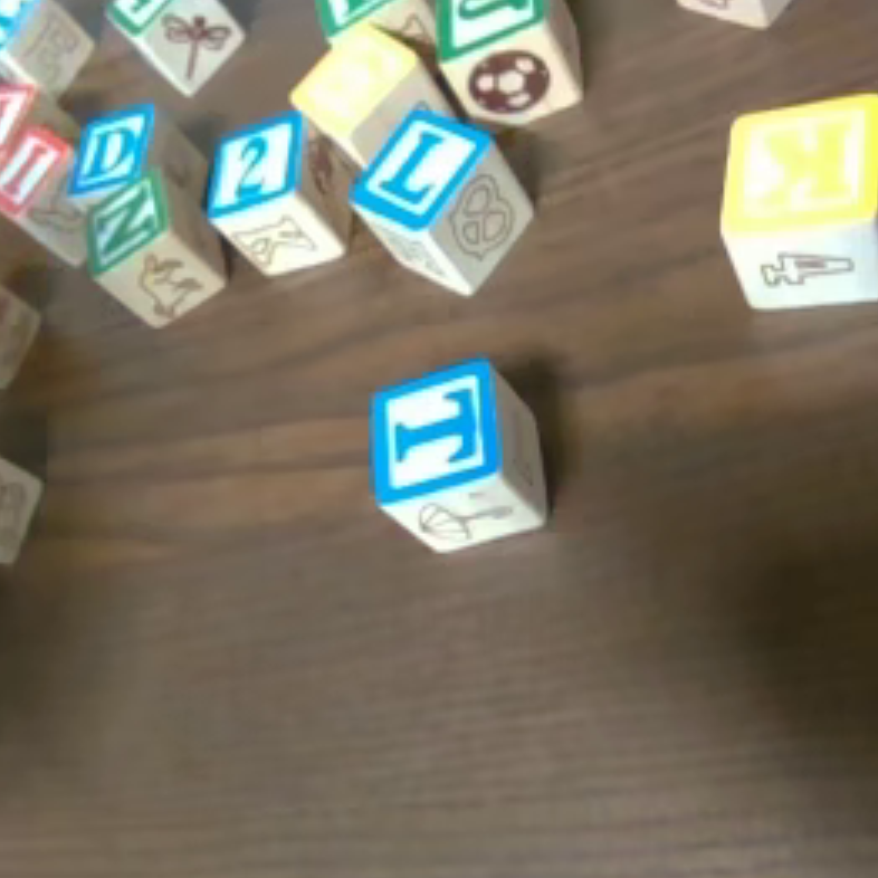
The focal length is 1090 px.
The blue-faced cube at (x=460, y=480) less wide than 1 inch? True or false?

False.

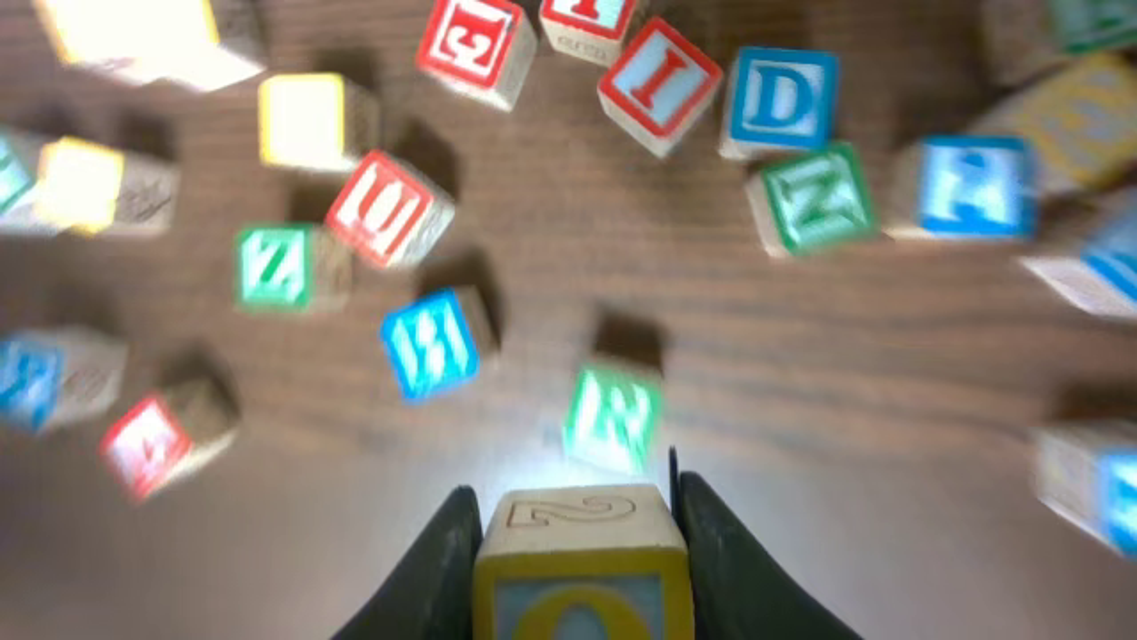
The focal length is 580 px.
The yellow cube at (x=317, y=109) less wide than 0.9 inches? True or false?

False.

